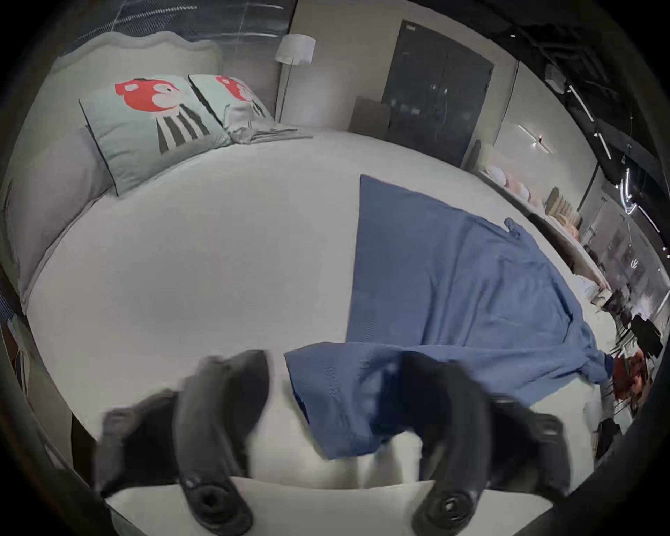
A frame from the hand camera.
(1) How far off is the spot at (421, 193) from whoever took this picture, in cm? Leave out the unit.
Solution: 40.6
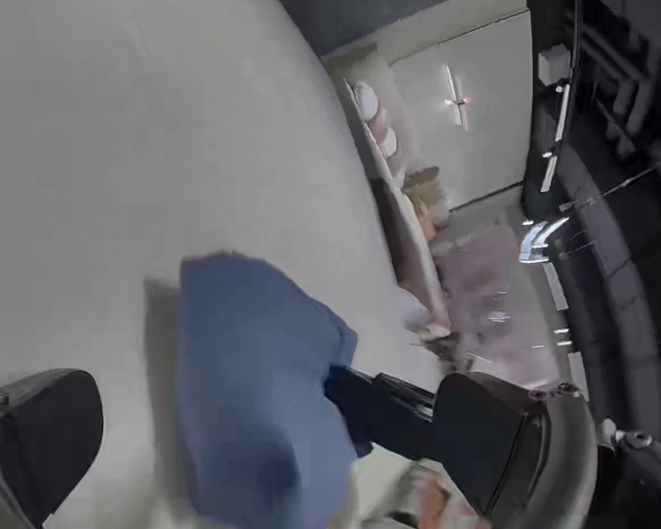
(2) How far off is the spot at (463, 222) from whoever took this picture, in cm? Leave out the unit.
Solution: 634.2
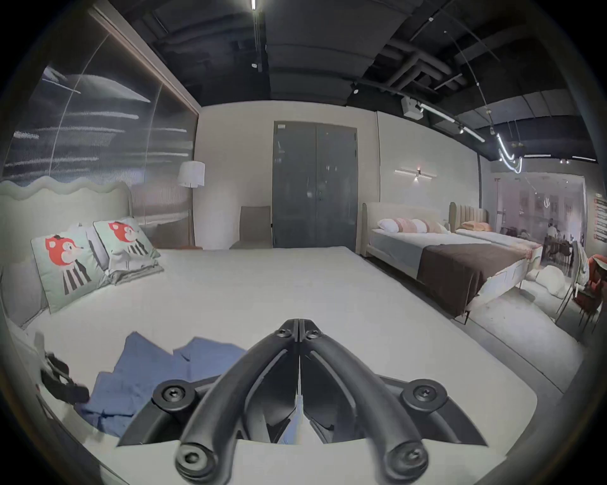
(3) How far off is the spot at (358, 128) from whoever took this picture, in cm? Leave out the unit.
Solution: 269.9
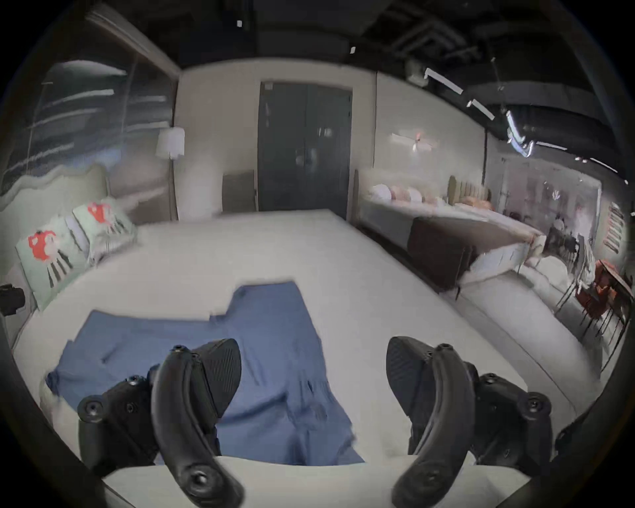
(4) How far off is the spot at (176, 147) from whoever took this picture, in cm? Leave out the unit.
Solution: 152.4
